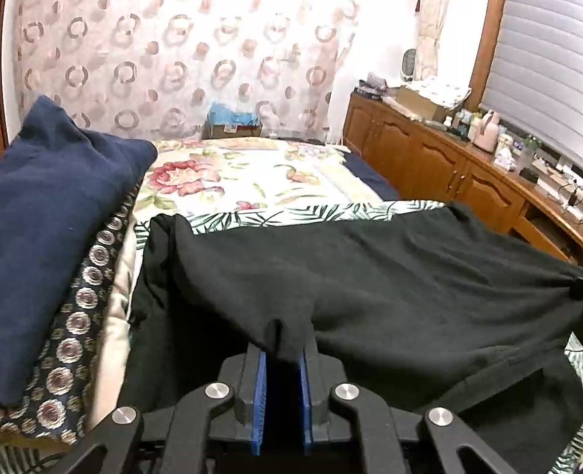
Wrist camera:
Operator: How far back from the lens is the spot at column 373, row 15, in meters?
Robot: 1.741 m
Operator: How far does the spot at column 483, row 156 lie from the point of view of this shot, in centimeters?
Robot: 135.4 cm
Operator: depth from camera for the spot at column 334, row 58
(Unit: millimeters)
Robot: 1866 mm
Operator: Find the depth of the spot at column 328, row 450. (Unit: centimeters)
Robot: 6.2 cm
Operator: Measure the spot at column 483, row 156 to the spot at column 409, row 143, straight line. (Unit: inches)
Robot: 18.2 in
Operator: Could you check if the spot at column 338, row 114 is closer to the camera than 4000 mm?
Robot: yep
